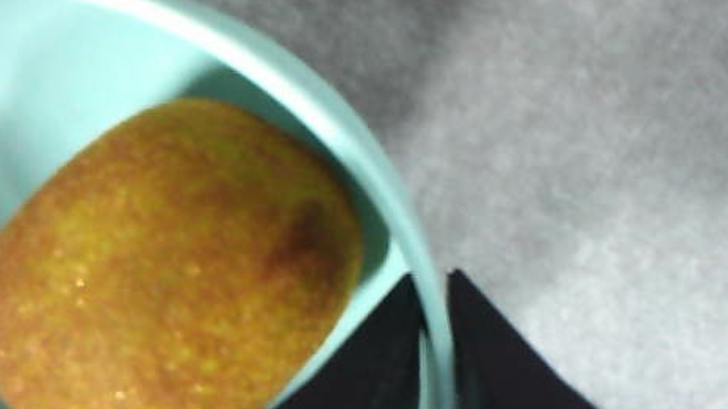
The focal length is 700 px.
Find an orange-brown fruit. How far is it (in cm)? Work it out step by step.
Position in the image: (160, 278)
Endpoints: (48, 180), (280, 389)
Size in pixels = √((280 - 48)² + (389 - 180)²) = 312 px
Real size ≈ 4.8 cm
Depth = focal length × real size / size in pixels = 700 × 4.8 / 312 = 10.8 cm
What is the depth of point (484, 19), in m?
0.138
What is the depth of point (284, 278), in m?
0.109
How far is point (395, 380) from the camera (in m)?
0.089
